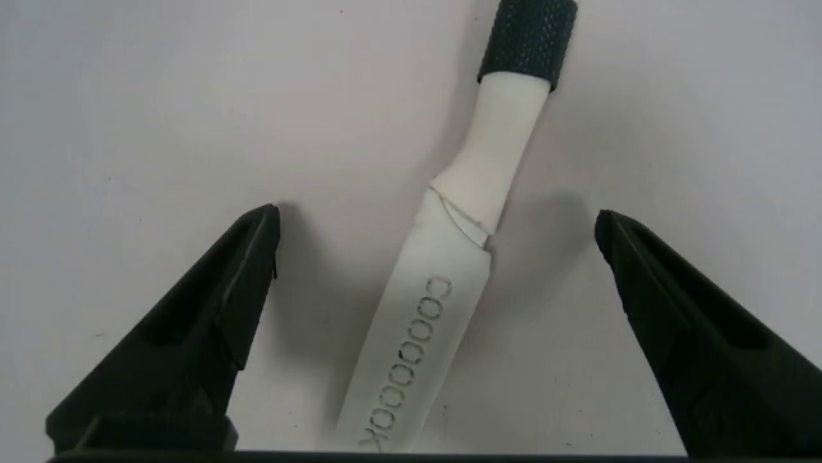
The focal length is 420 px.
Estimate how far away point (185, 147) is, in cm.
14.8
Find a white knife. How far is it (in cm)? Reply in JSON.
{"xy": [438, 281], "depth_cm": 13.6}
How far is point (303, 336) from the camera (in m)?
0.148
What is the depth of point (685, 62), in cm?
14.7
